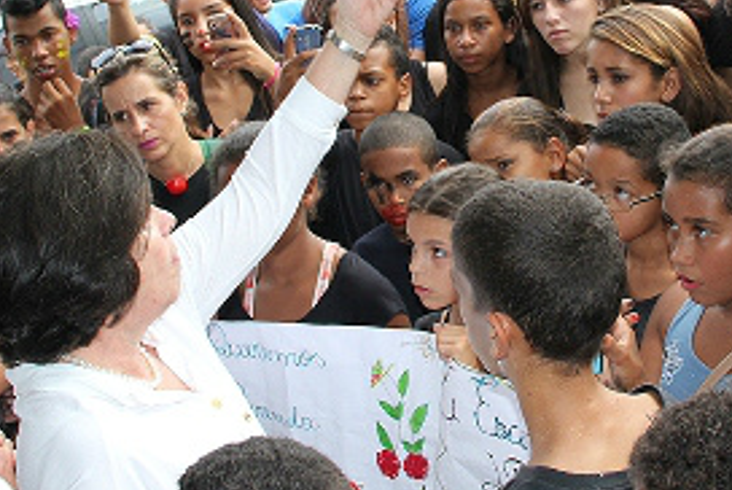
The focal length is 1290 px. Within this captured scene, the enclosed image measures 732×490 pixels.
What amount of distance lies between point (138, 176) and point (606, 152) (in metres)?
1.39

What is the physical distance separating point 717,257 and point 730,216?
100 millimetres

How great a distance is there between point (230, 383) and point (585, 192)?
837 millimetres

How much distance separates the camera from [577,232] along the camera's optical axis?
240cm

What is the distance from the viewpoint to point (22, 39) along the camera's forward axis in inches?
226

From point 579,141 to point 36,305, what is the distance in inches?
88.3

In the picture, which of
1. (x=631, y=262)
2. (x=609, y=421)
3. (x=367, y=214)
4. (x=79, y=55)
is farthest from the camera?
(x=79, y=55)

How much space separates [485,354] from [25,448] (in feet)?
2.74

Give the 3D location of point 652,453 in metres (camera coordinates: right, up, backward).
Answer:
(0.41, -0.30, -1.85)

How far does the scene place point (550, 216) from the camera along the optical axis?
2395 mm

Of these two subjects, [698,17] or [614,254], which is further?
[698,17]

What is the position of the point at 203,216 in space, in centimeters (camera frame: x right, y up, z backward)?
(-37, 7, -303)

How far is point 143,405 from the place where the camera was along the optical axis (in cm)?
240

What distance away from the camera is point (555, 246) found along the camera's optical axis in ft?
7.78

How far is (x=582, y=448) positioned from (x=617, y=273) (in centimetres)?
36

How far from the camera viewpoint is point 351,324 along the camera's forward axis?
3.71m

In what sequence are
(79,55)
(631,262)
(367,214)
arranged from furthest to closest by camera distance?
1. (79,55)
2. (367,214)
3. (631,262)

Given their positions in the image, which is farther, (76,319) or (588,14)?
(588,14)

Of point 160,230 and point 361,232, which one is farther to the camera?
point 361,232

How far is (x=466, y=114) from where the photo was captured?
4.92 meters

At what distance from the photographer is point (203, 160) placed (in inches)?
181

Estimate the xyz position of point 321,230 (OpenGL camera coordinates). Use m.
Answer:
(-0.15, 0.05, -4.62)

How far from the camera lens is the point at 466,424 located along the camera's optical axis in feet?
10.0
